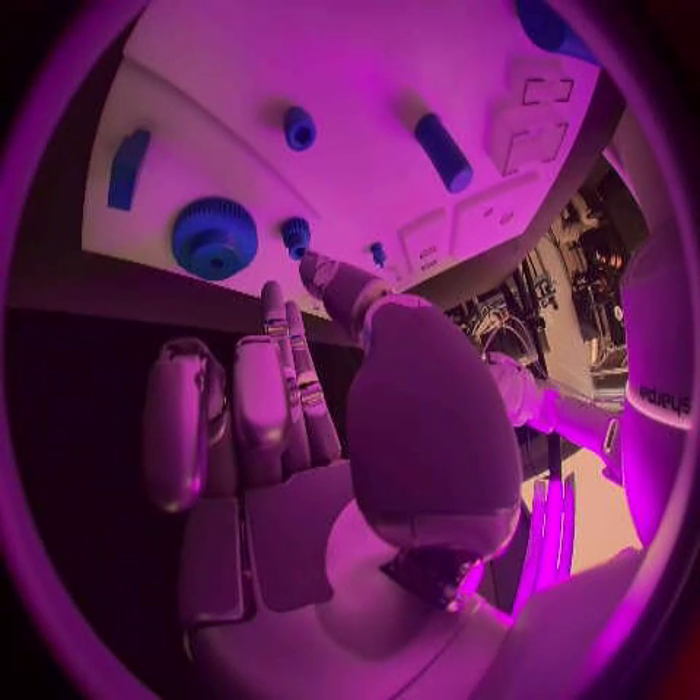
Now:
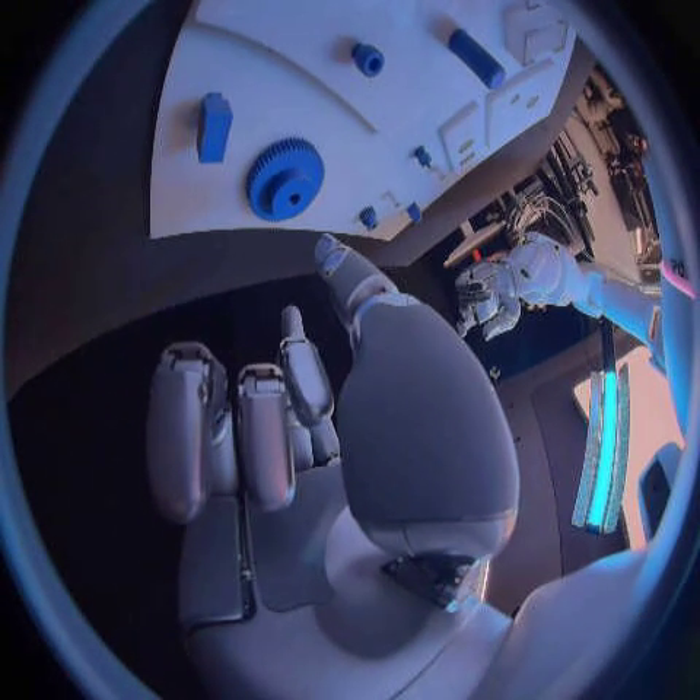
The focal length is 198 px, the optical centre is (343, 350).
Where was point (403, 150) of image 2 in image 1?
[355, 243]
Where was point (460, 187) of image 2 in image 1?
[419, 291]
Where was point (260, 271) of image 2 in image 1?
[193, 317]
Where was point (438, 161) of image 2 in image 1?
[396, 261]
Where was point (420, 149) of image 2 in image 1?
[377, 245]
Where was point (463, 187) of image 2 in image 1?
[422, 291]
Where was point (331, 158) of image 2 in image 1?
[269, 230]
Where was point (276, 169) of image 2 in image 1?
[198, 228]
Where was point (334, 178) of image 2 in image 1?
[272, 252]
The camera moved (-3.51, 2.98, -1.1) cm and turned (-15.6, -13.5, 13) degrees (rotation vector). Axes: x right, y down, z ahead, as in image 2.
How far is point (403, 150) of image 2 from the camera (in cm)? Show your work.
In image 1: (355, 243)
Lens distortion: too large to triangulate
Depth by eye ≈ 15.6 cm
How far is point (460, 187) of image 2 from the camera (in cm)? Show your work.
In image 1: (419, 291)
Lens distortion: too large to triangulate
Depth by eye ≈ 29.0 cm
